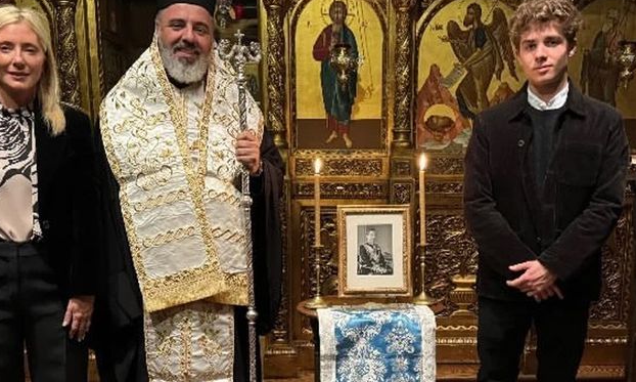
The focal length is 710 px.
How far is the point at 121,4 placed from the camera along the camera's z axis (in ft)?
16.7

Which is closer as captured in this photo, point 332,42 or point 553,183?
point 553,183

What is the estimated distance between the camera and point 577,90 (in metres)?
2.74

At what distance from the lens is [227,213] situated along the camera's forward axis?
2.61 meters

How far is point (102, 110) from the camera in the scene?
2604mm

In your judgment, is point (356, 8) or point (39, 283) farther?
point (356, 8)

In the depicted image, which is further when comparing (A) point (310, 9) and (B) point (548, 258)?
(A) point (310, 9)

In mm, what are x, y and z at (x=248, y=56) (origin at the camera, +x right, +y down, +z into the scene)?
(-255, -496, 2698)

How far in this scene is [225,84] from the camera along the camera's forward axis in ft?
8.88

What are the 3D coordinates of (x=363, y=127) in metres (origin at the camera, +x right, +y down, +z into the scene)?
(0.28, -0.38, 4.31)

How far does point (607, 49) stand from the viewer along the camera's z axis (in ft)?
14.0

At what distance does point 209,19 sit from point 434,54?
2.06 m

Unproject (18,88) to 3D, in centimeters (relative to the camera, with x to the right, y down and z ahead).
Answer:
(-100, -34, 245)

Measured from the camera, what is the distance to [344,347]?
2.70 meters

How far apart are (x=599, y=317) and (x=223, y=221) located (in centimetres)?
283

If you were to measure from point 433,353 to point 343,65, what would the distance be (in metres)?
1.83

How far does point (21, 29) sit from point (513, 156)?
1786 mm

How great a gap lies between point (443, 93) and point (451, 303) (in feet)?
4.19

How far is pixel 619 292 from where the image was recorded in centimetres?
436

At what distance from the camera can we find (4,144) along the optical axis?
8.07 feet

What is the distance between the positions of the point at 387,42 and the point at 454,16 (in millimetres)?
430
